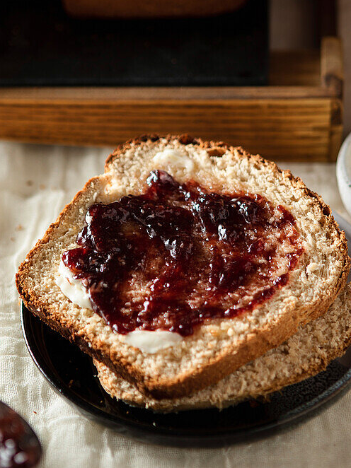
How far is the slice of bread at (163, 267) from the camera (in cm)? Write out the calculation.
Endpoints: (269, 160), (106, 367)
True size ≈ 10.6 cm
Size in the image = sqrt((269 - 106)^2 + (367 - 160)^2) = 263 px
Focal length ≈ 1360 px
Distance = focal length * true size / size in the image = 1360 * 10.6 / 263 = 54.8 cm
